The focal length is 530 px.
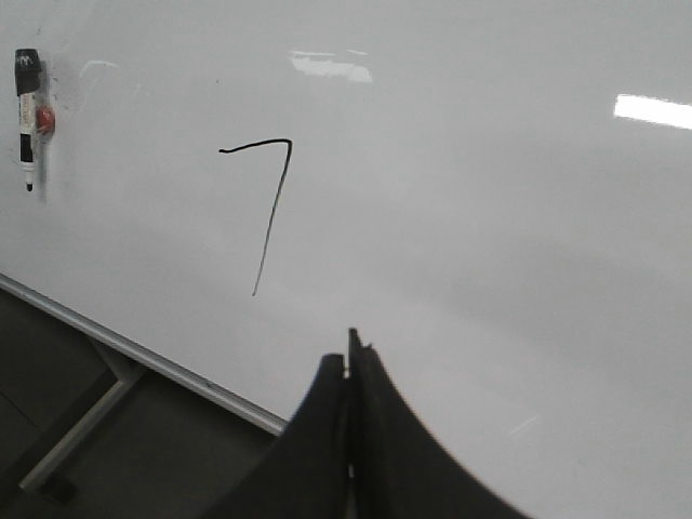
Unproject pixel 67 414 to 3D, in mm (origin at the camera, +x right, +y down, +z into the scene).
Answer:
(-618, 376, 1207)

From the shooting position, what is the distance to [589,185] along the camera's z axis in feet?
1.01

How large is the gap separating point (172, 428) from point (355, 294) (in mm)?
1008

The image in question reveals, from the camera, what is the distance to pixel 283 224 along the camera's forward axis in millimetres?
432

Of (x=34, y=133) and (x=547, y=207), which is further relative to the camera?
(x=34, y=133)

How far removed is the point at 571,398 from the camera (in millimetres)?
328

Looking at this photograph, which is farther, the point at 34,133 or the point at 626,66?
the point at 34,133

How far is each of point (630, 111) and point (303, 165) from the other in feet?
0.73

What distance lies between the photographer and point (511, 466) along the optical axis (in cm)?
35.9

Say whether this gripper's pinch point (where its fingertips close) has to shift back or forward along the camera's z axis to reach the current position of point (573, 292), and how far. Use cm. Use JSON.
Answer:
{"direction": "forward", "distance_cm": 20.3}

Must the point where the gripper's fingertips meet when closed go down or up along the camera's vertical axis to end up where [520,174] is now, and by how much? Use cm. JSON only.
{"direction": "up", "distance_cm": 7.6}

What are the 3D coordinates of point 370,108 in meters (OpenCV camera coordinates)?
(0.020, -0.098, 0.378)

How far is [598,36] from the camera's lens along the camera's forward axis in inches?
11.78

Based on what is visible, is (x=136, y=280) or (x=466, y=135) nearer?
(x=466, y=135)

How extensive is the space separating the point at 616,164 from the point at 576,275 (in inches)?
2.62

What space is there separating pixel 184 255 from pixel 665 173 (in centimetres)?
38.2

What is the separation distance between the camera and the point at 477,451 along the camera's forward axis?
0.37 metres

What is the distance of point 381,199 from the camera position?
1.252 ft

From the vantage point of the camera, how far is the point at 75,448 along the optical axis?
1212 mm

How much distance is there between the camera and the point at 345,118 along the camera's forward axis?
390mm

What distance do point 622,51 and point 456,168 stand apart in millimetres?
110

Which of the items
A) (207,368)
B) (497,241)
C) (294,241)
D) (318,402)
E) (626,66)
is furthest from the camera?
(207,368)

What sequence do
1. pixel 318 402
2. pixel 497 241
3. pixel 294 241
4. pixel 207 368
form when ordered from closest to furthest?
pixel 318 402 → pixel 497 241 → pixel 294 241 → pixel 207 368

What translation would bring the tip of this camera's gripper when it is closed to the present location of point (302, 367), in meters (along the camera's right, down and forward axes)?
(-0.037, 0.068, 0.326)

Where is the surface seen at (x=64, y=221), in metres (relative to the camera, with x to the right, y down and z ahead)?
(-0.293, -0.027, 0.566)

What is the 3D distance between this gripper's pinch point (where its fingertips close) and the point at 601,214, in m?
0.24

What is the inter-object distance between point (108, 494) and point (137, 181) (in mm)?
931
